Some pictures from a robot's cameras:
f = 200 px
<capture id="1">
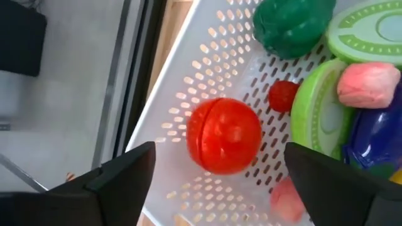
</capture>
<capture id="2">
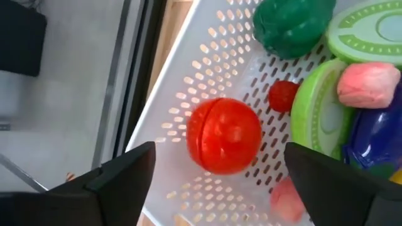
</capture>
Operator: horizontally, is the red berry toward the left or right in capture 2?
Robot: Right
